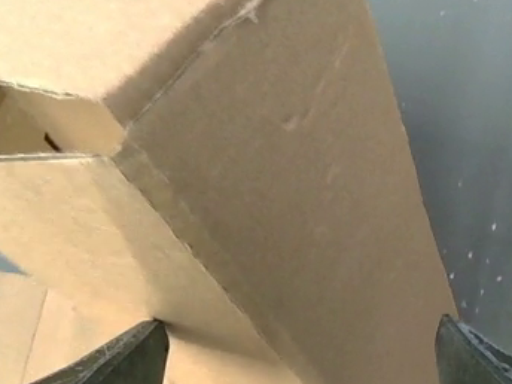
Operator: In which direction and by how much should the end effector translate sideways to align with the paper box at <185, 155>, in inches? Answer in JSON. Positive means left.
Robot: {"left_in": 0.7}
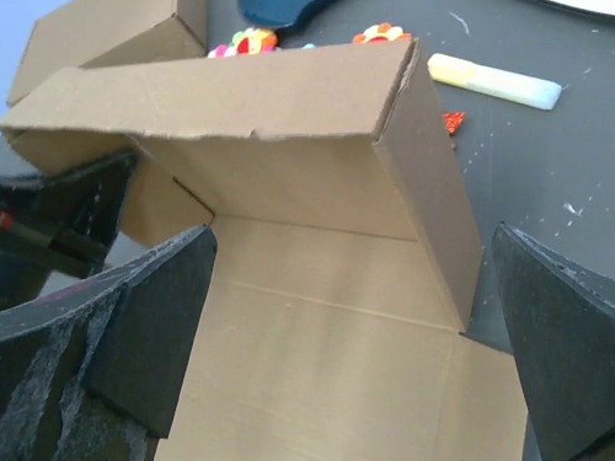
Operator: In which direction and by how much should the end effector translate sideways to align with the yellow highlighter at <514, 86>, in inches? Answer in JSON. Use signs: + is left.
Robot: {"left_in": -4.8}
